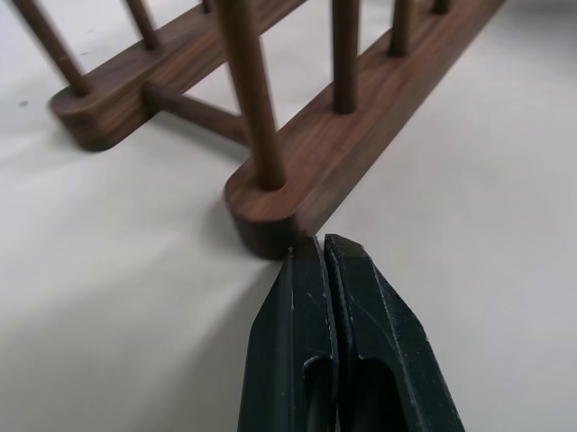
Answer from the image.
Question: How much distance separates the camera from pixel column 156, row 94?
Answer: It's about 148 millimetres away.

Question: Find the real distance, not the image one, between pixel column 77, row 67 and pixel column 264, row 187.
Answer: Roughly 100 millimetres.

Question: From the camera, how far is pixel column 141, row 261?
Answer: Close to 106 millimetres.

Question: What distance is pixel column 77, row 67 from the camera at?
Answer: Its depth is about 137 millimetres.

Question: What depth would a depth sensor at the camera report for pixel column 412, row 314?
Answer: Pixel column 412, row 314 sits about 68 millimetres away.

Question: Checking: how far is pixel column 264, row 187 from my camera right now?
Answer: 95 millimetres from the camera.

